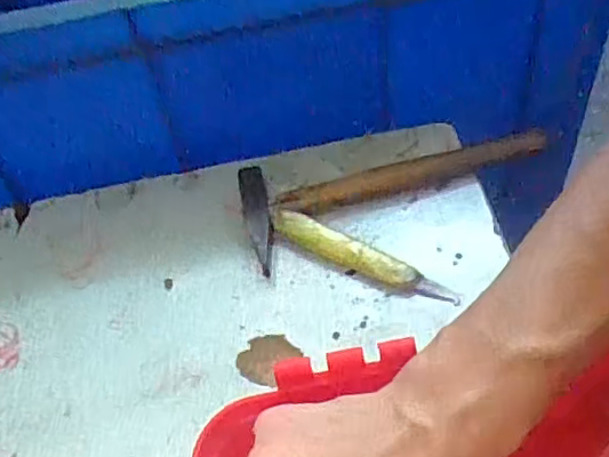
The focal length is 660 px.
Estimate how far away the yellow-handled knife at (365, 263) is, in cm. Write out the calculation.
Edge pixels: (271, 218), (458, 305)
Real size across the line of sight ~ 13.9 cm
Apparent size = sqrt((458 - 271)**2 + (305 - 218)**2) = 206 px
Depth = focal length * real size / apparent size = 660 * 13.9 / 206 = 44.5 cm
